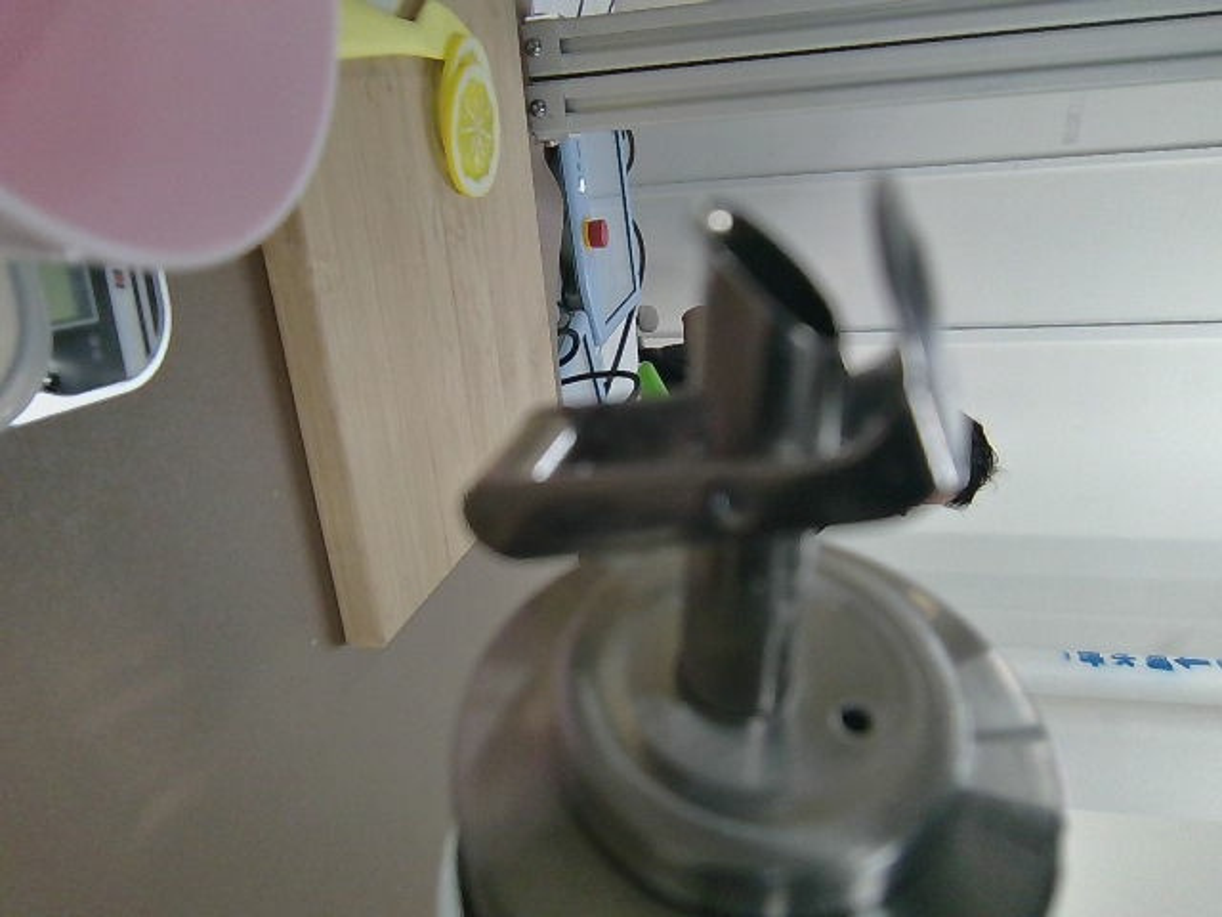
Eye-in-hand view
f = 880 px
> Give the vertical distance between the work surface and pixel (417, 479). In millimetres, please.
16
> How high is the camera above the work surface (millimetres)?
184
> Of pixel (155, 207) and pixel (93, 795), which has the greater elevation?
pixel (155, 207)
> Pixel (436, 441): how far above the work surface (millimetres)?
16
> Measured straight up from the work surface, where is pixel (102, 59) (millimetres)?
96
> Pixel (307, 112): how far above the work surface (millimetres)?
121
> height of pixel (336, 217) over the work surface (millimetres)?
15
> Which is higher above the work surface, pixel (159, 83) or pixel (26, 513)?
pixel (159, 83)
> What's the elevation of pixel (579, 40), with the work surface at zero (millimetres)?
39
